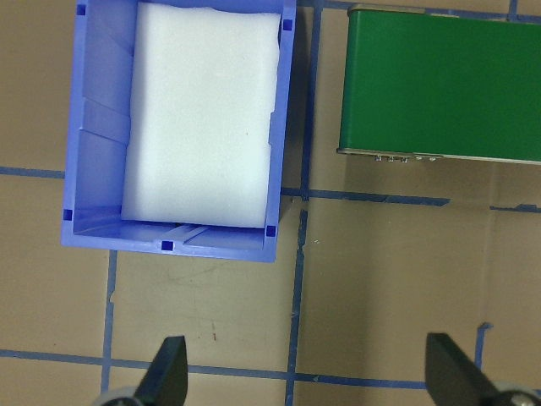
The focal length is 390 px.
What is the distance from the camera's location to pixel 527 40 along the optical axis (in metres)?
0.42

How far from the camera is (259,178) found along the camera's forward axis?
468 millimetres

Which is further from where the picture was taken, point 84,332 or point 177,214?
point 84,332

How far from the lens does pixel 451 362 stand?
0.12m

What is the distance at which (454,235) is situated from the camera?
0.50 meters

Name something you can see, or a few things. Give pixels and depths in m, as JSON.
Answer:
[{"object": "white foam liner", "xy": [202, 117], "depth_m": 0.468}]

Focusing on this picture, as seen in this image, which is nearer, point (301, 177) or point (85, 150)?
point (85, 150)

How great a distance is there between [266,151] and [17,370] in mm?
437

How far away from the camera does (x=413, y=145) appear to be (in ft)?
1.40

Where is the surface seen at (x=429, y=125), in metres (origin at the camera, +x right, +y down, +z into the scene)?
(0.170, -0.085, 0.425)

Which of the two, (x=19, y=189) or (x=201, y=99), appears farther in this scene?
(x=19, y=189)

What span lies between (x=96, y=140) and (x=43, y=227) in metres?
0.19

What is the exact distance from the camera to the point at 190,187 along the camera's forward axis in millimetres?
469

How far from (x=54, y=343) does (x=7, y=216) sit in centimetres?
17.7

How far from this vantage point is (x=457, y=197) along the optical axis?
0.50 meters

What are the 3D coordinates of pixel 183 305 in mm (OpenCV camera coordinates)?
(-117, 133, 507)

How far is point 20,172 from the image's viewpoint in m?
0.51

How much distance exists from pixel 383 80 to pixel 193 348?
40.1cm
